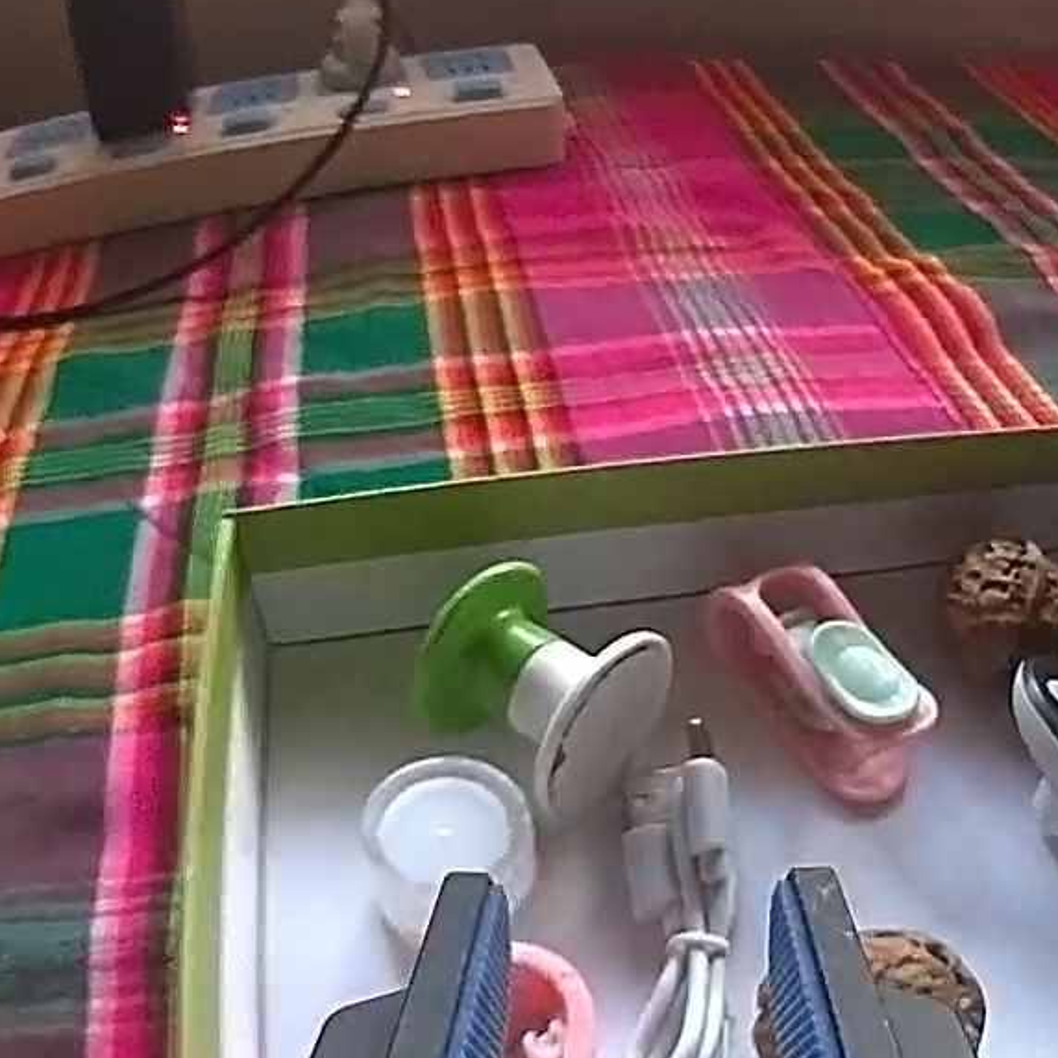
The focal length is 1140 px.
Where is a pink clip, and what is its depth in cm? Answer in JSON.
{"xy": [846, 703], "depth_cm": 18.6}
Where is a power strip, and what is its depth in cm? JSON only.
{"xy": [455, 111], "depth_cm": 36.6}
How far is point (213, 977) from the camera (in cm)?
14.4
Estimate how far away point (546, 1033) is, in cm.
15.1
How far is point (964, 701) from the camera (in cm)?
21.4
